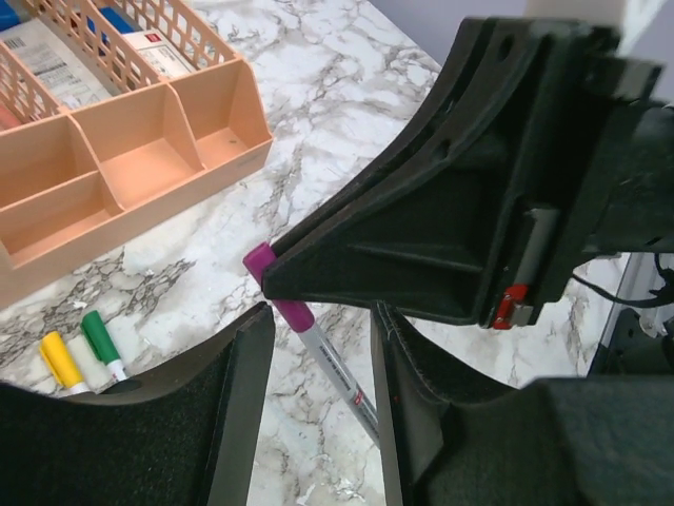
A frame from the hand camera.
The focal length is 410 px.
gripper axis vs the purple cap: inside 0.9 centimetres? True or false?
false
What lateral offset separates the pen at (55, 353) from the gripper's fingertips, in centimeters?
left 19 centimetres
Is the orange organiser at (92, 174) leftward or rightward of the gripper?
left
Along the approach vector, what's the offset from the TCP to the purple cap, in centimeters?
1 centimetre
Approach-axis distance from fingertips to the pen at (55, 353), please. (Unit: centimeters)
5 centimetres
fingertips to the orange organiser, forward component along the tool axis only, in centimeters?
16 centimetres
